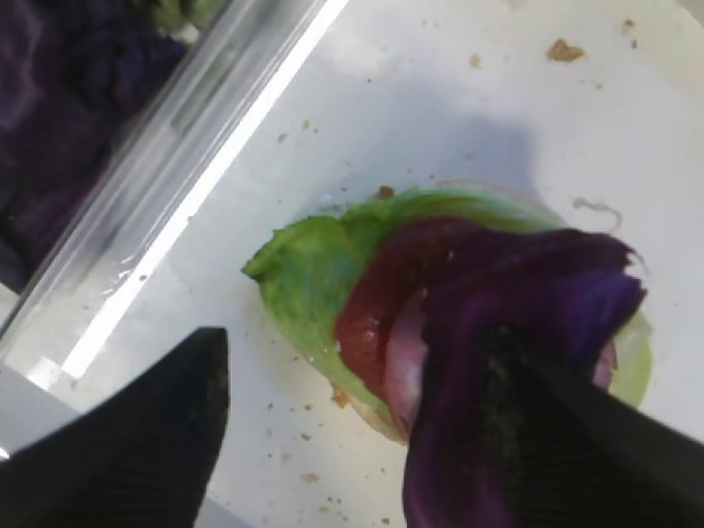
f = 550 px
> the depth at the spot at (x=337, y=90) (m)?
0.172
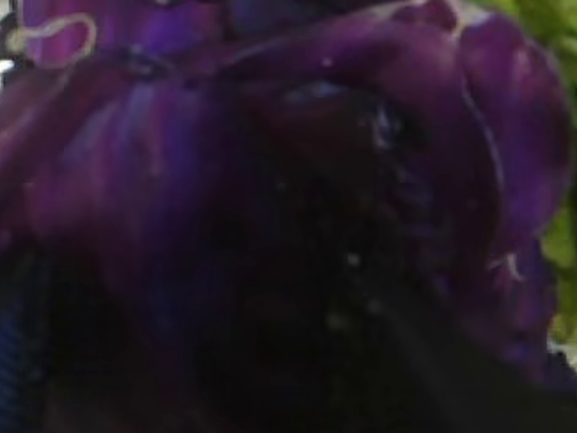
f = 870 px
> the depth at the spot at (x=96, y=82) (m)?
0.103
